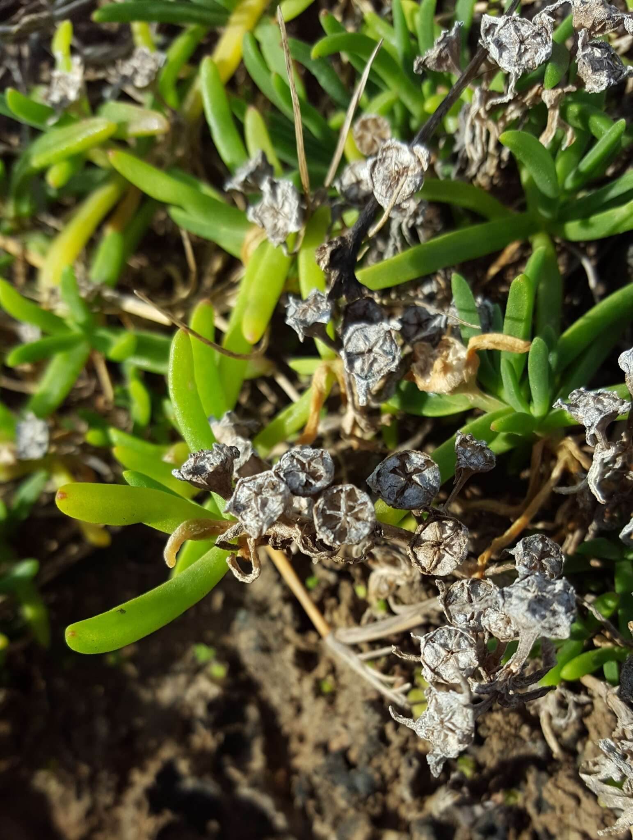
the dried seed capsule at (x=443, y=725) camera distance (cm): 8.3
point-to-point distance the grey seed capsule at (x=406, y=480)–the dried seed capsule at (x=443, y=725) (cm): 2.2
the grey seed capsule at (x=406, y=480) z distance from camera (cm): 8.9
distance camera to the star-patterned seed capsule at (x=368, y=346) (cm): 9.8
distance from camera to the point at (x=300, y=624) (cm): 13.8
distance from camera to the dried grass blade at (x=295, y=108) (cm): 10.7
the point at (x=276, y=701) depth value (cm): 13.7
